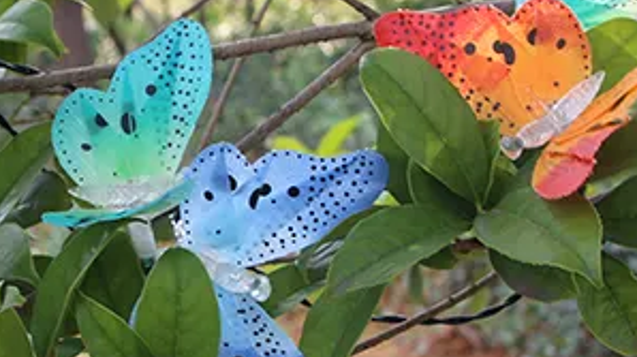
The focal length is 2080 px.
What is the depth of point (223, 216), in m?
0.82
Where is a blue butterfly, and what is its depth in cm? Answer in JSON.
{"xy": [259, 236], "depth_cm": 81.6}
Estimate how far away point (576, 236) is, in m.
0.76
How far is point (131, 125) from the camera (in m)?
0.83
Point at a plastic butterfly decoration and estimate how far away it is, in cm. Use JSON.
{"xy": [526, 80], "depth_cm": 81.2}
